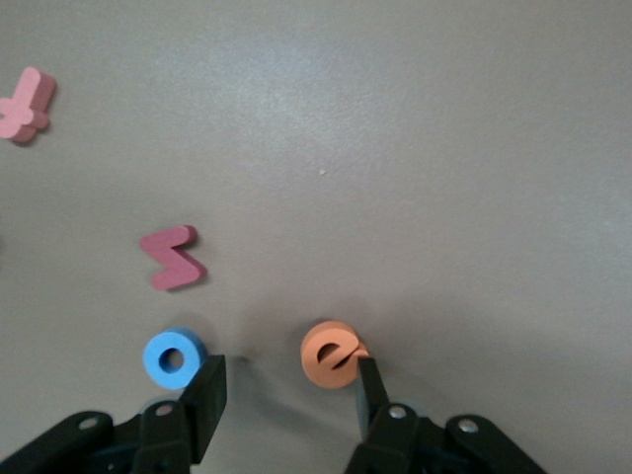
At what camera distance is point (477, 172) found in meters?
0.16

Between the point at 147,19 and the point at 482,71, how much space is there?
146 millimetres

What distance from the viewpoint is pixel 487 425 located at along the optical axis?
0.10 m

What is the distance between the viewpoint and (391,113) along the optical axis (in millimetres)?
158

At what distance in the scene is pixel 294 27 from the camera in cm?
16.1

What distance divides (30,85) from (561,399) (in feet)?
0.85

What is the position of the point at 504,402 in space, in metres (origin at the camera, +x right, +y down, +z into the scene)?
(0.077, 0.068, 0.158)

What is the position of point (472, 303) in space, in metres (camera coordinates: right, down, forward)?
(0.064, 0.027, 0.157)

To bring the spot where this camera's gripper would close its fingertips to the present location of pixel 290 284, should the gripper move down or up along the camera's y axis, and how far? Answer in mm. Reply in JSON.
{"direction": "up", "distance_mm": 40}

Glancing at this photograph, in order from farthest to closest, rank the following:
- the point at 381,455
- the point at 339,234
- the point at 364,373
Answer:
1. the point at 339,234
2. the point at 364,373
3. the point at 381,455

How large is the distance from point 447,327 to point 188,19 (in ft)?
0.57

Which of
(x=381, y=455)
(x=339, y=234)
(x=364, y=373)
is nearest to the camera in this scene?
(x=381, y=455)

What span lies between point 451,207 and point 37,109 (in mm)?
184

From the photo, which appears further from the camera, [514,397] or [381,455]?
[514,397]

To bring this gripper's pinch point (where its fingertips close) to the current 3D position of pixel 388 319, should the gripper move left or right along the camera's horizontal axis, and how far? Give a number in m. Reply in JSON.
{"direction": "right", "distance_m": 0.040}

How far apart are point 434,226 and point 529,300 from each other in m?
0.05

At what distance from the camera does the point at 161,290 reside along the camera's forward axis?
0.17m

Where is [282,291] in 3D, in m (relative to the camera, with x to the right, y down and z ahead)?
(-0.015, 0.023, 0.164)

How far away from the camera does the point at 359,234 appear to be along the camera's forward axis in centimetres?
16.1

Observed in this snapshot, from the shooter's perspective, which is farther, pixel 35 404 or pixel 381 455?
pixel 35 404

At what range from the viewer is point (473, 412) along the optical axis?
6.25 inches

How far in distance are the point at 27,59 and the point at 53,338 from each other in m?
0.13

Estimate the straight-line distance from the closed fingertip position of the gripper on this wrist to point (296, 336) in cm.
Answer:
1.8

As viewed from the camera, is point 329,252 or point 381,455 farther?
point 329,252

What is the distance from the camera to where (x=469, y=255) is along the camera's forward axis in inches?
6.18

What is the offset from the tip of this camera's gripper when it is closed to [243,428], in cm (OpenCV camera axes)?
(-2.2, 2.4, 0.4)

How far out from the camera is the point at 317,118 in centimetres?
16.1
